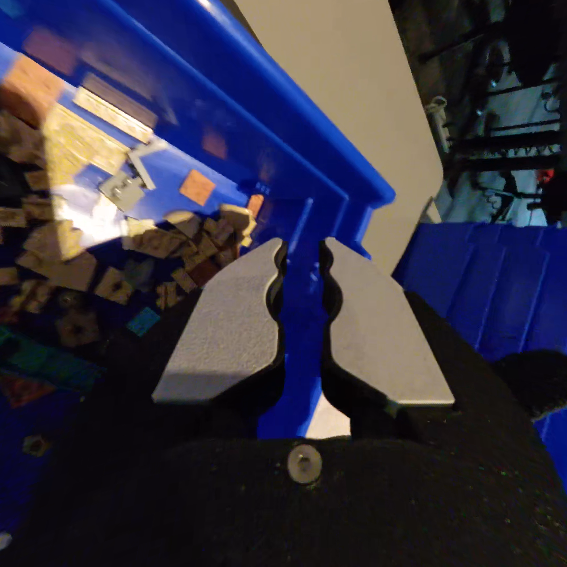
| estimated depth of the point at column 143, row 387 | 2.7 inches |
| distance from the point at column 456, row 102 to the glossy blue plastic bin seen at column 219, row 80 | 87.6 inches |
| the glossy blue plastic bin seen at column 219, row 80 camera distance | 4.0 inches |
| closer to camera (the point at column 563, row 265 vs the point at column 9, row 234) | the point at column 9, row 234 |
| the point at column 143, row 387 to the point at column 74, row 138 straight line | 5.2 inches |
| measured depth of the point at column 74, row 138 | 5.5 inches |
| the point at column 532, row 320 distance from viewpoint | 9.2 inches |
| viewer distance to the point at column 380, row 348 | 2.9 inches |
